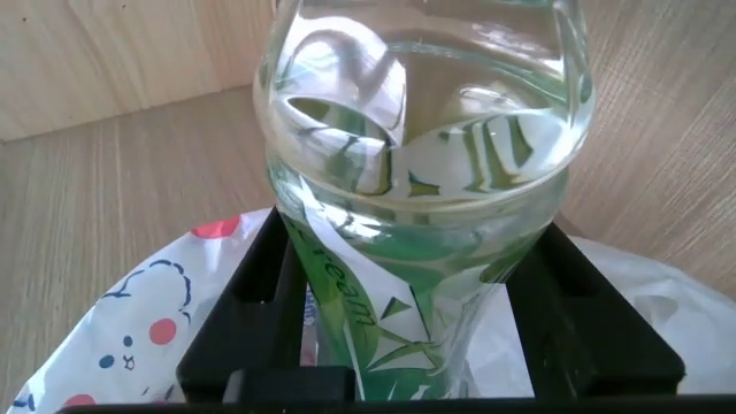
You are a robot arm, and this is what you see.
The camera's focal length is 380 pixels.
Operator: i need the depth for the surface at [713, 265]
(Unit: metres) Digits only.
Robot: 0.199
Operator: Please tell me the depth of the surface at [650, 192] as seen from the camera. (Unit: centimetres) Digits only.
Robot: 21.9
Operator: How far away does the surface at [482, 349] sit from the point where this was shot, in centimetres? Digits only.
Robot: 20.8
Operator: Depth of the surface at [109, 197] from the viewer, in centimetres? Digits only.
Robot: 33.9
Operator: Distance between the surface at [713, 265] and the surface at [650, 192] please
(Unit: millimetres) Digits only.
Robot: 48
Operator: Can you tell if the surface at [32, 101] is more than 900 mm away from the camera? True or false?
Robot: false
